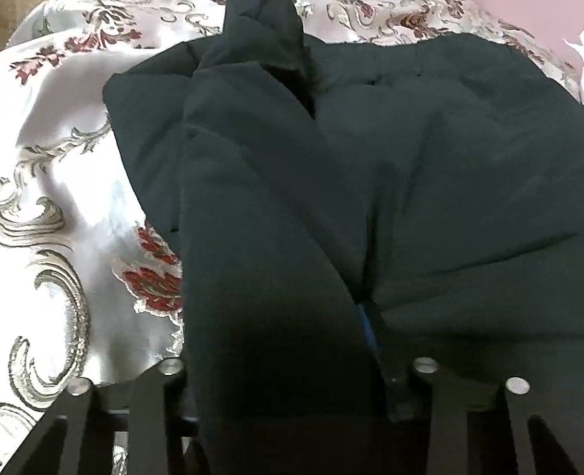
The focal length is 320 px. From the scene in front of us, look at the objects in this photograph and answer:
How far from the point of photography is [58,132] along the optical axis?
178 millimetres

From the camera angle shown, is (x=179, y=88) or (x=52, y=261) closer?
(x=52, y=261)

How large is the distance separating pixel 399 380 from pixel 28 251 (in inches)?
6.34

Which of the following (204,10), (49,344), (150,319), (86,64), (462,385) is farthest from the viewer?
(204,10)

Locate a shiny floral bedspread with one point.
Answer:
[15, 184]

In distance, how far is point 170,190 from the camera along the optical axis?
0.137m

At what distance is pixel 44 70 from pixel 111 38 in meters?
0.088

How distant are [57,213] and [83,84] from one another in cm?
11.1

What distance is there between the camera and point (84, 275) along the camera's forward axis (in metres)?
0.128

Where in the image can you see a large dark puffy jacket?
(459, 184)

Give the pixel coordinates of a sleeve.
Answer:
[260,226]

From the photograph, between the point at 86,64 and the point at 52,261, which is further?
the point at 86,64

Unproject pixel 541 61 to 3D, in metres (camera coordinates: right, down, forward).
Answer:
(0.665, -0.459, 0.564)

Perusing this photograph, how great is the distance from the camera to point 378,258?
133mm

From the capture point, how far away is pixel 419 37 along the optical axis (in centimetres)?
47.8

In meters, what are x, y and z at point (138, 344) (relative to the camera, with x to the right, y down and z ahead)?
(-0.069, 0.048, 0.127)

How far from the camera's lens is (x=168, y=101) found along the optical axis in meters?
0.143

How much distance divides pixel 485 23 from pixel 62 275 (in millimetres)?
1166

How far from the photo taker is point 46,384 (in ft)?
0.300

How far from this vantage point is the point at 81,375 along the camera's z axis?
0.331 ft
